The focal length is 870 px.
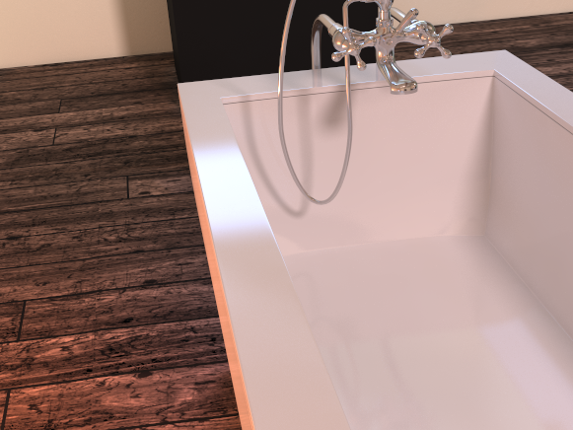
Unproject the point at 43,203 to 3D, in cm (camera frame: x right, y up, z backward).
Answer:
(-86, 4, -305)

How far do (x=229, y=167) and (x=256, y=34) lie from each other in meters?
2.25

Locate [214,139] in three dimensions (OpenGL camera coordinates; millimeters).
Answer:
(-140, 147, -1691)

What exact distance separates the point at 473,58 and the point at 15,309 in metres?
1.40

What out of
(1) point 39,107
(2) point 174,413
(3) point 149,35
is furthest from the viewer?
(3) point 149,35

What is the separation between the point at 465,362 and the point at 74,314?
46.7 inches

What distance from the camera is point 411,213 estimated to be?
81.3 inches

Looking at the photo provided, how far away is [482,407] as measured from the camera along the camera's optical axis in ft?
4.99

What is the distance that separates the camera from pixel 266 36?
3.72 m

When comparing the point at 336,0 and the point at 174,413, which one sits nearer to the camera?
the point at 174,413

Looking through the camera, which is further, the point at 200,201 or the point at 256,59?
the point at 256,59

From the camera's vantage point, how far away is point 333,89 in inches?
77.2

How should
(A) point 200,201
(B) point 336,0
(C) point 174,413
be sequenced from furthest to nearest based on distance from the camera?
(B) point 336,0, (C) point 174,413, (A) point 200,201

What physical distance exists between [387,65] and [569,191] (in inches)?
16.8

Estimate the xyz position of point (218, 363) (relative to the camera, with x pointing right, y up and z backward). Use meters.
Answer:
(-0.17, -0.37, -2.16)

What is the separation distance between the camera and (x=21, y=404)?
6.72ft

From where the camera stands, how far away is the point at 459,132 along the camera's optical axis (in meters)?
2.04

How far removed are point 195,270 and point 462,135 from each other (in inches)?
36.5

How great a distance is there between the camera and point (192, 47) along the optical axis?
3686mm

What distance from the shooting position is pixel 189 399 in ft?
6.70

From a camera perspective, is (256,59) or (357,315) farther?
(256,59)

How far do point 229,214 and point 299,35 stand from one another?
2.48 metres

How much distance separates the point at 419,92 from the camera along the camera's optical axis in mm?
1997
